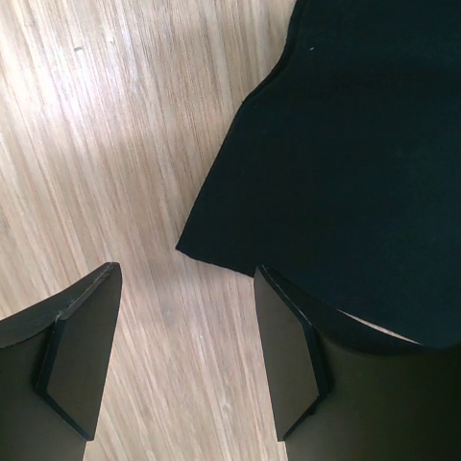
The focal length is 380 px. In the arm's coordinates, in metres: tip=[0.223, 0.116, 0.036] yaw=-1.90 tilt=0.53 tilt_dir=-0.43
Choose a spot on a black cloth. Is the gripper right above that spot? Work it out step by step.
Black cloth: at (363, 144)
Spot straight below the gripper: (182, 249)
Offset right in the image ≈ 0.076 m
Offset up in the image ≈ 0.049 m
Image right, in the arm's axes = (cos(yaw), sin(yaw)) = (cos(-1.90), sin(-1.90)) = (-0.323, -0.946)
Image up, in the arm's axes = (-sin(yaw), cos(yaw)) = (0.946, -0.323)
Move = offset right * image right + offset up * image up = 0.076 * (-0.323, -0.946) + 0.049 * (0.946, -0.323) = (0.022, -0.088) m
Goal = tip + move = (0.223, 0.116) + (0.022, -0.088) = (0.245, 0.028) m
Distance to move = sqrt(0.022^2 + (-0.088)^2) = 0.091 m
Lined up (within 0.02 m)? 0.091 >= 0.02, so no
